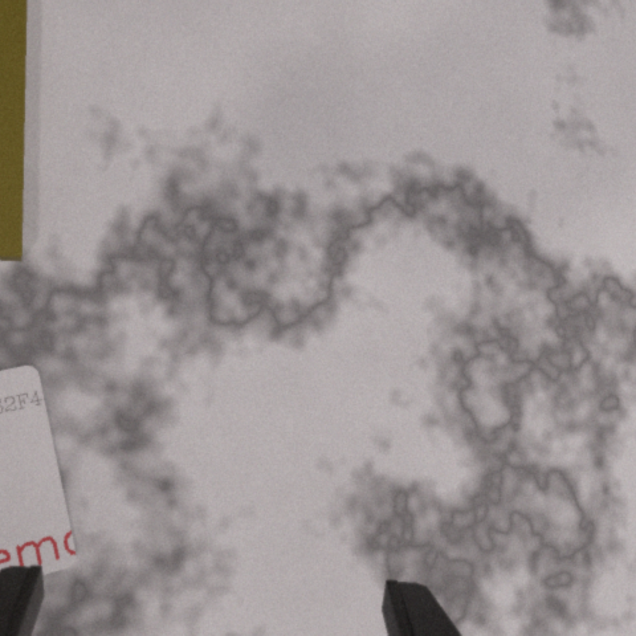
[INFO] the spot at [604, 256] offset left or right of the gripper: Right: 0.130 m.
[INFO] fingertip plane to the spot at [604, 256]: 0.137 m.
